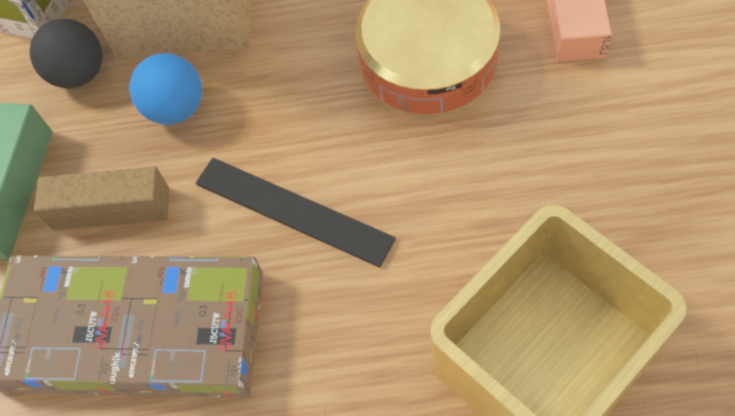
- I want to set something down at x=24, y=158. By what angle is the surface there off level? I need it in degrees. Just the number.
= 90
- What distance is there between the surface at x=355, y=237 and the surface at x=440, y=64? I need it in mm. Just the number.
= 109
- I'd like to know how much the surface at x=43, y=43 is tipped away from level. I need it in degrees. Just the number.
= 24
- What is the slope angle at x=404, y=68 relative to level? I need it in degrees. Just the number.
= 0
